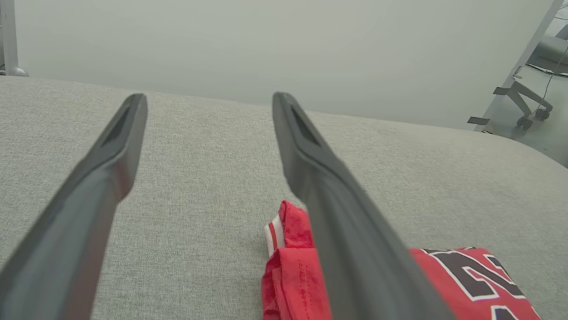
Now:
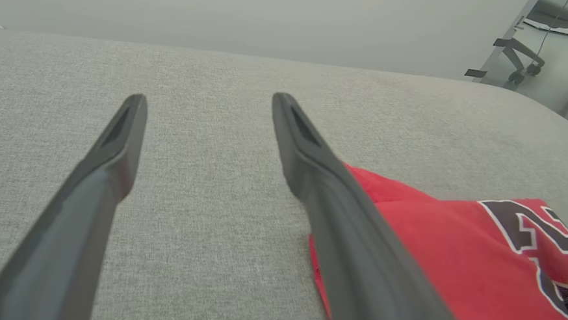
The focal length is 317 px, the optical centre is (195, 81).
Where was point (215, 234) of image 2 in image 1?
[223, 278]
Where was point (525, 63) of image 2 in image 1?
[532, 108]
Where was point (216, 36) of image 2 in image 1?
[224, 82]
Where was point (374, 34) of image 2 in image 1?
[375, 83]
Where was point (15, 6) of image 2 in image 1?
[38, 53]
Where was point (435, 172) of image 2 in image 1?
[431, 223]
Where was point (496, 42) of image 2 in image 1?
[496, 91]
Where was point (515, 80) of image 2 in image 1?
[524, 125]
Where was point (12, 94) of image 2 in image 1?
[40, 141]
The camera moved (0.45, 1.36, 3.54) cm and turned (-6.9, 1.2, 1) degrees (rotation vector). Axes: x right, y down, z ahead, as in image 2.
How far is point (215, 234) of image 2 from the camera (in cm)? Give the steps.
Same point in image 1: (223, 278)
Lens distortion: small
Corrected for the turn = (223, 278) rotated by (6.9, -1.2, -1) degrees = (218, 228)
Parallax in y = 228 − 234 = -6 px, too small to triangulate
Depth by eye ≈ 21.2 cm
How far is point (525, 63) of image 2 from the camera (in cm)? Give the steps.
Same point in image 1: (532, 108)
Lens distortion: too large to triangulate
Depth by eye ≈ 160.8 cm
